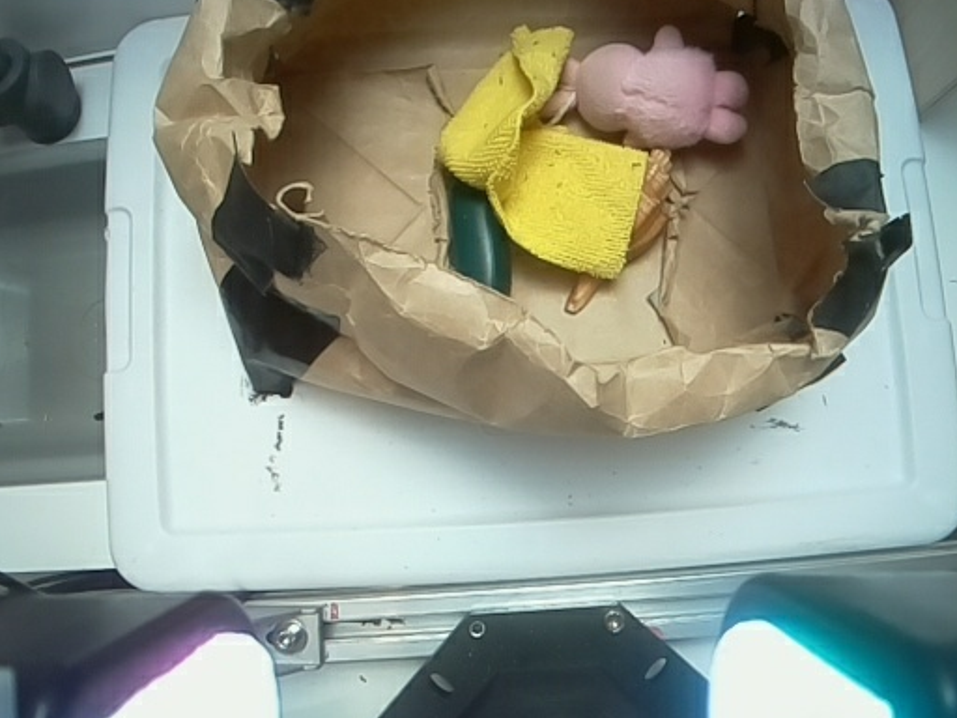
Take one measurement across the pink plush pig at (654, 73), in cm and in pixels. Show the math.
True span ≈ 5.0 cm
Endpoints: (649, 147), (657, 32)
Span in pixels = √((657 - 649)² + (147 - 32)²) = 115 px
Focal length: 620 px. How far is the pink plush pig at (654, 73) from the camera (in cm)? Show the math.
Depth = focal length · true span / span in pixels = 620 · 5.0 / 115 = 27.0 cm
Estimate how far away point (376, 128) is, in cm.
29.1
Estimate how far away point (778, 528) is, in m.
0.272
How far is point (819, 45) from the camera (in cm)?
18.9
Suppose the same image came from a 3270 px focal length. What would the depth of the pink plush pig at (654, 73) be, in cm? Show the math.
Depth = focal length · true span / span in pixels = 3270 · 5.0 / 115 = 142.2 cm
